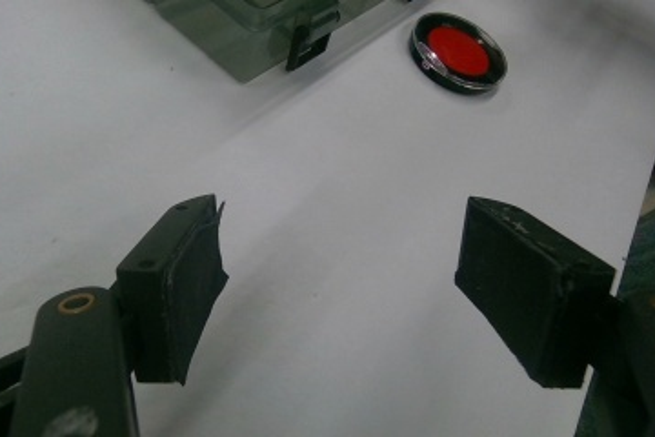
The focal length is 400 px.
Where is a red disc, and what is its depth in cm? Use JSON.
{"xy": [457, 48], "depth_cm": 23.6}
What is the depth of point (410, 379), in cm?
14.4
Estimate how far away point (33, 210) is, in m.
0.14
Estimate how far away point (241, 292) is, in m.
0.14
